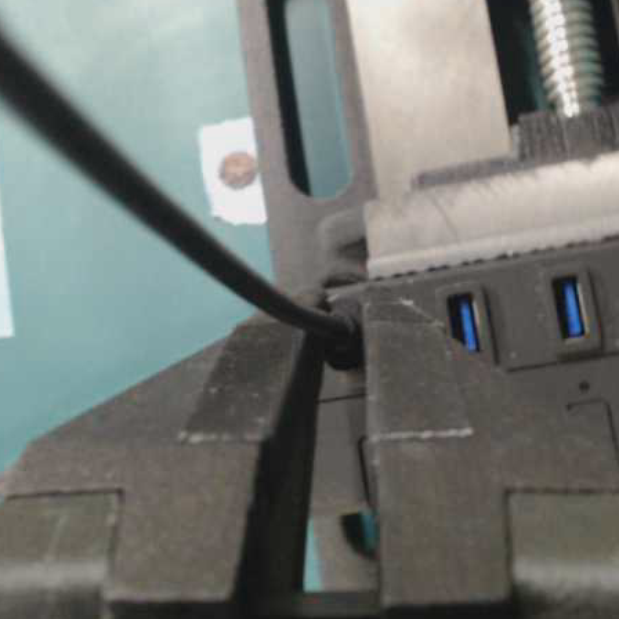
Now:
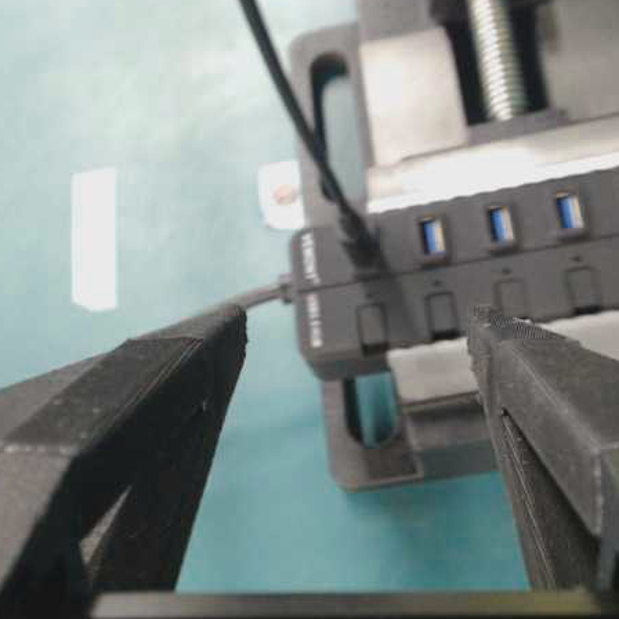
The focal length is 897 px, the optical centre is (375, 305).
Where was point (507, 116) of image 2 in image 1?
[575, 106]
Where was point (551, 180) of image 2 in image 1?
out of view
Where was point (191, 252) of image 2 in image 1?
[110, 255]
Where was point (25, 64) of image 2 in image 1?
out of view
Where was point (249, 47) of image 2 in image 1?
out of view
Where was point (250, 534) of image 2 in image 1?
out of view
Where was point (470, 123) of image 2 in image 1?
[505, 78]
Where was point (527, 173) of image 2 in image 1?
[612, 219]
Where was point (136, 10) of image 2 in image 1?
out of view
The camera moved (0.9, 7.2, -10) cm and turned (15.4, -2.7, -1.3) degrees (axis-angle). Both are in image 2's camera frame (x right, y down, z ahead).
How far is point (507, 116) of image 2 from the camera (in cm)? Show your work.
Match in image 1: (575, 106)
Lens distortion: small
With the camera's turn undone = (575, 106) rotated by (-15.4, 2.7, 1.3) degrees = (617, 354)
Disparity in y = 354 − 116 = 238 px
Pixels from centre = 354 − 305 = 49 px
Depth = (focal length × move down − pixels from centre × move ahead) ÷ disparity = (897 × 7.2 − 49 × (-10)) ÷ 238 = (6458.4 − (-490)) ÷ 238 = 6948.4 ÷ 238 = 29.2 cm
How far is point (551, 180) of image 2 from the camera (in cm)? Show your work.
Match in image 1: out of view, so can't triangulate
Estimated depth ≈ 27.3 cm
